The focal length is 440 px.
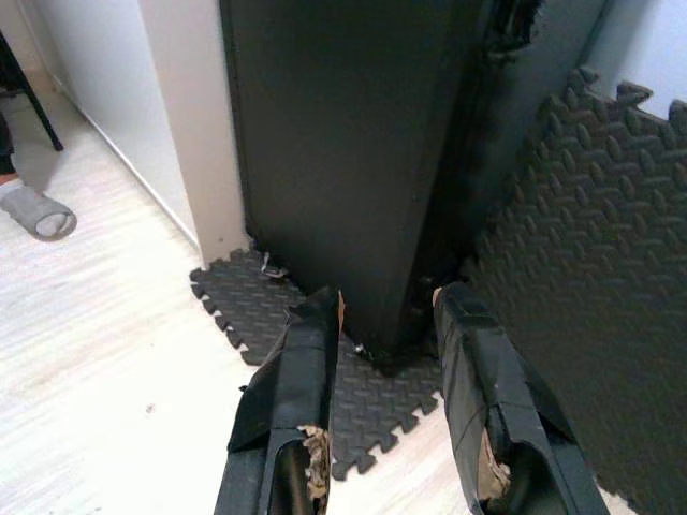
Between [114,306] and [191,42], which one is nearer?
[191,42]

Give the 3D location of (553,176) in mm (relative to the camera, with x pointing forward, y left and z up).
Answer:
(540, -259, 94)

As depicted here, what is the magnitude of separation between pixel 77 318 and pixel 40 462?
0.892ft

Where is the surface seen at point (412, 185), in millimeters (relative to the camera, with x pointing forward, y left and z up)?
(520, -81, 80)

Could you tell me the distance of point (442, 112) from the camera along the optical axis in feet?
1.467

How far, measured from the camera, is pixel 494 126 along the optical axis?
47.9 centimetres

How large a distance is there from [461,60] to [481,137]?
98 millimetres

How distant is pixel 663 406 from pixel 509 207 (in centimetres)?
32.1

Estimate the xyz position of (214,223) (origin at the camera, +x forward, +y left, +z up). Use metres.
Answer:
(0.902, 0.270, 0.059)

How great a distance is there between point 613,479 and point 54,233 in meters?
1.184

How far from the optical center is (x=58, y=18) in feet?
3.215

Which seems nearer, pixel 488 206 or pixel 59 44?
pixel 488 206

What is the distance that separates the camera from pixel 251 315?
2.891 ft

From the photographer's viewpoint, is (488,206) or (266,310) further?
(266,310)

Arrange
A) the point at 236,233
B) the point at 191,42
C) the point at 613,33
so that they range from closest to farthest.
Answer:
the point at 613,33
the point at 191,42
the point at 236,233

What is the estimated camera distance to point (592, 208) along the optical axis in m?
0.522

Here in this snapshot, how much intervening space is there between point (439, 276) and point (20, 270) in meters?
0.884

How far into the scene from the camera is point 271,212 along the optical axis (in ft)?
2.778

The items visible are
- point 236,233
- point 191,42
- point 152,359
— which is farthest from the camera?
point 236,233

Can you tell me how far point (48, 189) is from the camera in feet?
3.591

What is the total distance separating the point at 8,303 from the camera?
0.884 meters

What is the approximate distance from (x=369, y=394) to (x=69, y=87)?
1.187m

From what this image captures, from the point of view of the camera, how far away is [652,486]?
63.6 centimetres
